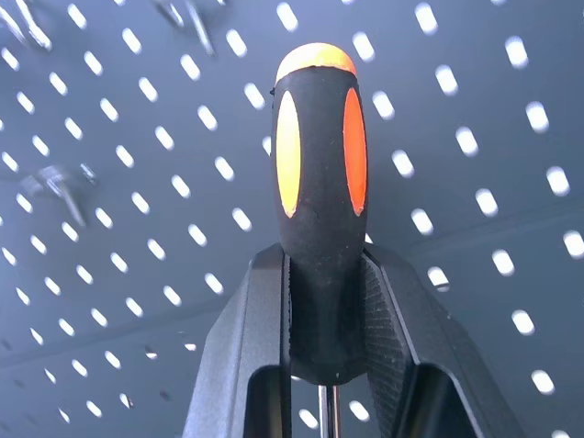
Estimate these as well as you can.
Can you tell how far the pegboard at [476, 182] is from the camera in millimetres? 132 millimetres.
Could you estimate how far point [73, 150] is from the camera in millimetres? 163 millimetres.
i need the depth for the screwdriver at [320, 209]
Give it in millimetres. 78 millimetres.
What's the z-distance of point [478, 25] from the camera in millimetres? 123 millimetres.
How far do you reckon the screwdriver at [320, 209] is from point [466, 194] in millimetres? 81 millimetres.
Based on this photo, what's the distance between point [73, 150] and the pegboard at [476, 182] in millimetres? 171 millimetres.
Give me the depth of point [527, 170]. Give it in millimetres. 128 millimetres.
